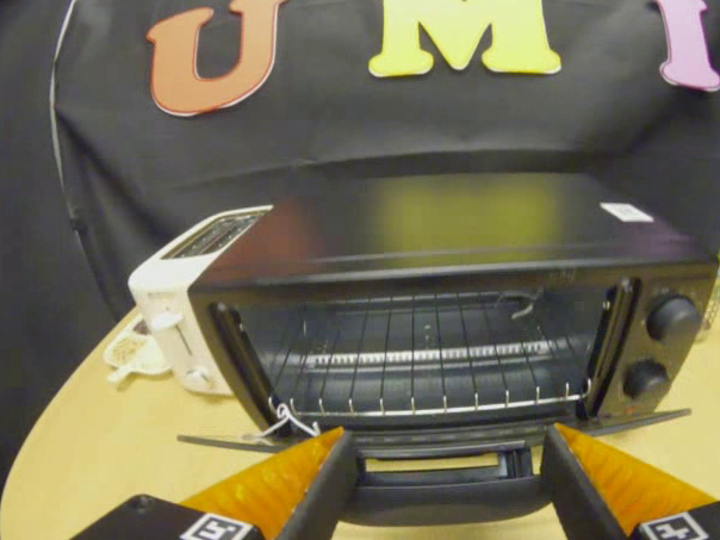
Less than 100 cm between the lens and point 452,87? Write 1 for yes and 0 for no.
1
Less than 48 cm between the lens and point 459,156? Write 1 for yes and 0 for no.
0
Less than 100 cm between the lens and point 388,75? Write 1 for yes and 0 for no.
1
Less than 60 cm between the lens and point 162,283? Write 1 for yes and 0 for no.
1
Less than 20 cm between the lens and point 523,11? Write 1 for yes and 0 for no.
0
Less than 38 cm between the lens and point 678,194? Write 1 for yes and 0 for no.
0
